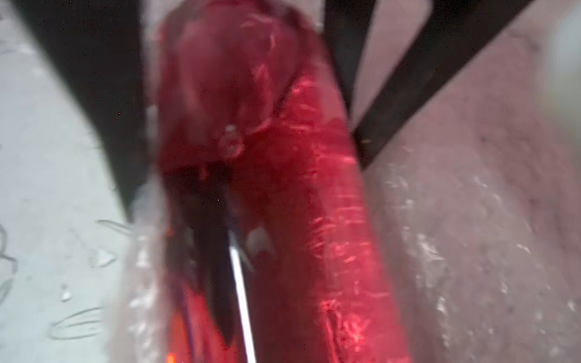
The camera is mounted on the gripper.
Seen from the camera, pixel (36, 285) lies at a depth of 11.8 cm.
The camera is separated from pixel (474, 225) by 12.8 cm.
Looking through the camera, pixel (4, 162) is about 14.0 cm away.
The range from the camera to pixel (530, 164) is 14.1 cm.
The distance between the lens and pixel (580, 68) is 16.7 cm.
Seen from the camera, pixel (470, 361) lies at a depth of 10.5 cm.
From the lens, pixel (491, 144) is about 14.5 cm away.
